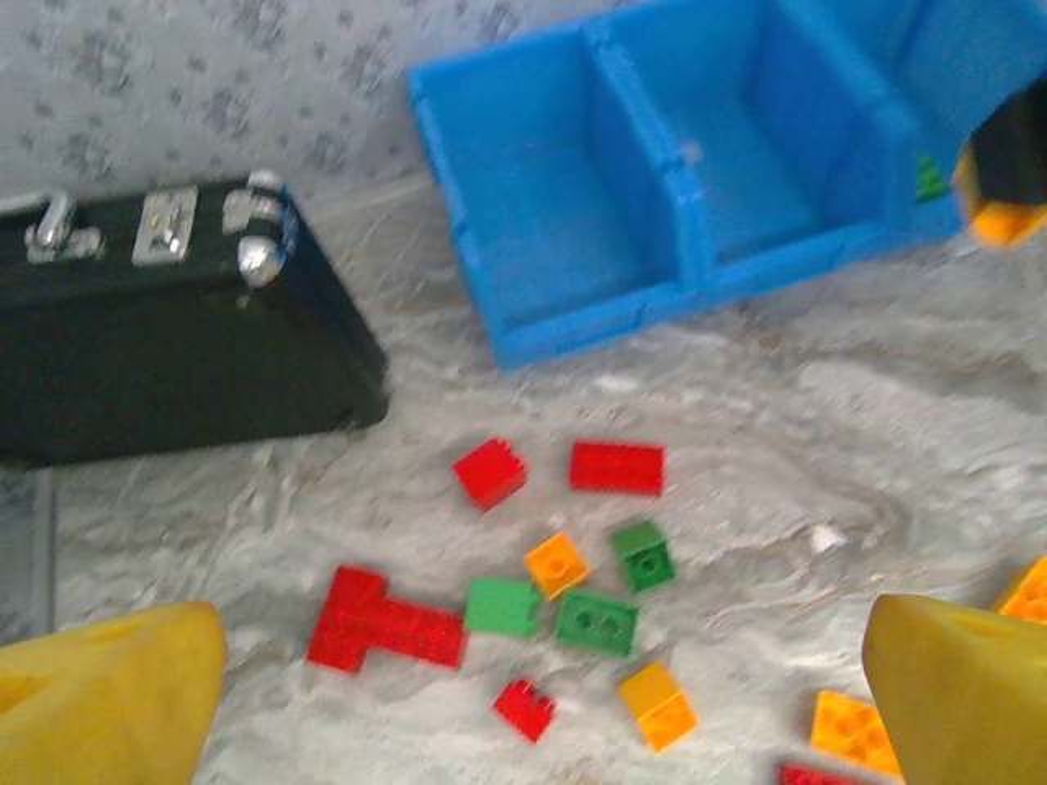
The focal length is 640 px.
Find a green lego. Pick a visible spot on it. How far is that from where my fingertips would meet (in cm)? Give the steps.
Where the fingertips would meet: pixel (540, 634), depth ≈ 9.3 cm
Green lego: pixel (594, 622), depth ≈ 39.4 cm
Forward = object depth - fingertip depth = 39.4 - 9.3 = 30.1 cm
Right of the fingertips ≈ 3.8 cm
Down from the fingertips ≈ 10.6 cm
Straight-line distance = sqrt(forward^2 + right^2 + down^2) = sqrt(30.1^2 + 3.8^2 + 10.6^2) = 32.1 cm
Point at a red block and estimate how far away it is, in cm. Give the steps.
Location: (612, 466)
Edge pixels: (572, 465), (665, 471)
Size in pixels = sqrt((665 - 572)^2 + (471 - 465)^2) = 93 px
True size ≈ 6.3 cm
Distance from the camera = focal length * true size / size in pixels = 640 * 6.3 / 93 = 43.4 cm
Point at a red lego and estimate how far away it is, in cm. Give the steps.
Location: (525, 710)
Edge pixels: (504, 689), (547, 726)
Size in pixels = sqrt((547 - 504)^2 + (726 - 689)^2) = 57 px
True size ≈ 3.2 cm
Distance from the camera = focal length * true size / size in pixels = 640 * 3.2 / 57 = 35.9 cm
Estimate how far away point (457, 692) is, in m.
0.405
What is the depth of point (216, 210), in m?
0.311
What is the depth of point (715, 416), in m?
0.469
